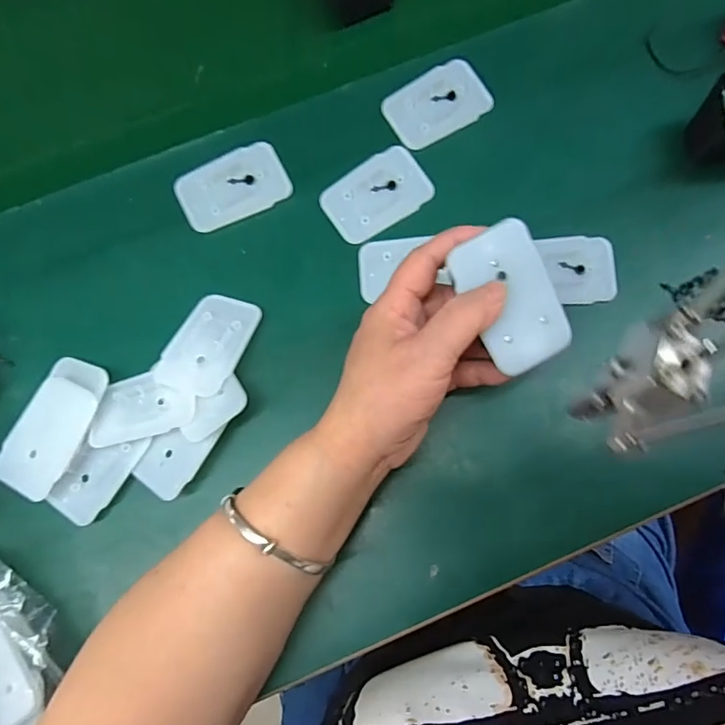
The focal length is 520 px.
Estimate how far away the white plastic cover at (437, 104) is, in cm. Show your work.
Edge pixels: (393, 131), (480, 78)
Physical span ≈ 7.1 cm
Span in pixels = √((480 - 393)² + (131 - 78)²) = 102 px
Distance from the camera = focal length × physical span / span in pixels = 520 × 7.1 / 102 = 36.2 cm
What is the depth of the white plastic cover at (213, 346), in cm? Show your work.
Edge pixels: (235, 299), (182, 390)
Physical span ≈ 6.6 cm
Span in pixels = √((235 - 182)² + (390 - 299)²) = 105 px
Distance from the camera = focal length × physical span / span in pixels = 520 × 6.6 / 105 = 32.7 cm
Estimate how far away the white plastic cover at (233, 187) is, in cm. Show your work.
Edge pixels: (183, 214), (282, 164)
Physical span ≈ 7.3 cm
Span in pixels = √((282 - 183)² + (214 - 164)²) = 111 px
Distance from the camera = focal length × physical span / span in pixels = 520 × 7.3 / 111 = 34.2 cm
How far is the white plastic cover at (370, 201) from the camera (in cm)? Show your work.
Edge pixels: (333, 226), (420, 166)
Physical span ≈ 7.0 cm
Span in pixels = √((420 - 333)² + (226 - 166)²) = 106 px
Distance from the camera = focal length × physical span / span in pixels = 520 × 7.0 / 106 = 34.3 cm
